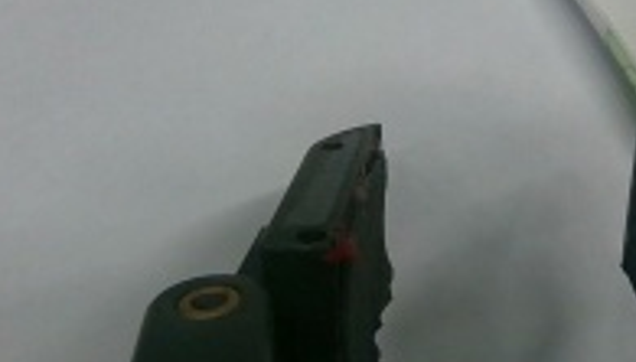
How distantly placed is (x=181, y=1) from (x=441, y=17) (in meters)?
0.055

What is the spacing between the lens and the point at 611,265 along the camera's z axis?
0.392 ft

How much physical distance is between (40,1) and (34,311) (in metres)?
0.067

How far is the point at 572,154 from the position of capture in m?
0.129

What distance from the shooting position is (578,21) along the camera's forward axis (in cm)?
14.3

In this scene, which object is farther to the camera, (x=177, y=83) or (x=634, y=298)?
(x=177, y=83)

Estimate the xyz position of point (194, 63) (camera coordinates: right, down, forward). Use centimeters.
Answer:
(-2.4, -2.4, 14.8)

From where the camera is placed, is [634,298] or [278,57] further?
[278,57]

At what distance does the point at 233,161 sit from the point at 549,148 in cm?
6.0

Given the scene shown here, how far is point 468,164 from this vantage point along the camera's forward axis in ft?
0.429

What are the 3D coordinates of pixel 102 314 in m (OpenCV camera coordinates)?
(-0.036, 0.023, 0.129)

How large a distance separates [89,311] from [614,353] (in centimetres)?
9.0

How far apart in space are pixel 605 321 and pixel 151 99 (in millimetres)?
95

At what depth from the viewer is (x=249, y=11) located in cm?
15.2

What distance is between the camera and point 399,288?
12.3cm

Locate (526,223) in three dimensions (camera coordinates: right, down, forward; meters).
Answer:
(0.038, 0.008, 0.125)

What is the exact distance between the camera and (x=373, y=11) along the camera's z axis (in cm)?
14.8

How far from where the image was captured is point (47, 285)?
0.436ft

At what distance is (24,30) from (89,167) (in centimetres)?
3.7

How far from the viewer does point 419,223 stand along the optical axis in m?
0.127
